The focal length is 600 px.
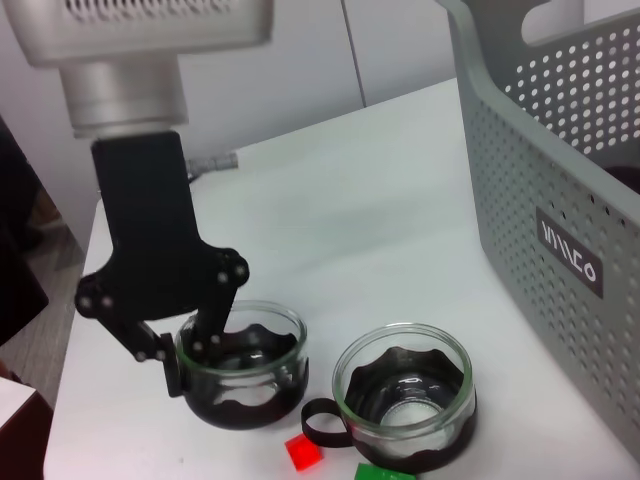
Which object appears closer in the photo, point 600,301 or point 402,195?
point 600,301

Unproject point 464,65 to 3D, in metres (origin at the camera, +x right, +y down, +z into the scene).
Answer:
(0.073, -0.094, 0.323)

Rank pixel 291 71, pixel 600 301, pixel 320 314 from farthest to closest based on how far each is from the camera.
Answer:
pixel 291 71, pixel 320 314, pixel 600 301

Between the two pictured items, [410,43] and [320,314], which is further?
[410,43]

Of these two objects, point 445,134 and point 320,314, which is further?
point 445,134

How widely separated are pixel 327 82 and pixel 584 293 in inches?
19.83

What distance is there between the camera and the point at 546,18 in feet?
2.34

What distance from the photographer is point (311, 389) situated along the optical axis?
15.32 inches

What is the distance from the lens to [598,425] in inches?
12.64

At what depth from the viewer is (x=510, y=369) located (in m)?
0.36

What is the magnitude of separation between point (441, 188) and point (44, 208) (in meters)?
2.15

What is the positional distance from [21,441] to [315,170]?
0.51 metres

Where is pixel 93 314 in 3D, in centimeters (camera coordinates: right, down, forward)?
(-11.1, 3.4, 29.0)

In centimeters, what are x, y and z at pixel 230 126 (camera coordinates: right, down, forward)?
(-11.5, -14.1, 73.1)

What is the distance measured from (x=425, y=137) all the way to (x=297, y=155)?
0.14 m

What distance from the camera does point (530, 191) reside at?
30.3 cm

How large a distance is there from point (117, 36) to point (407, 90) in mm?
559

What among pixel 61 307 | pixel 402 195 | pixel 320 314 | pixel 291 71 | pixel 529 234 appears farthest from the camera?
pixel 61 307

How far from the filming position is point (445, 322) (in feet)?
1.33

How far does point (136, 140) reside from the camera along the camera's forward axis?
260mm

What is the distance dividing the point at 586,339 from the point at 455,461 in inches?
3.70

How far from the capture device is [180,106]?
0.27 meters

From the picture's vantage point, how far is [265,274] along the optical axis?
1.637 feet
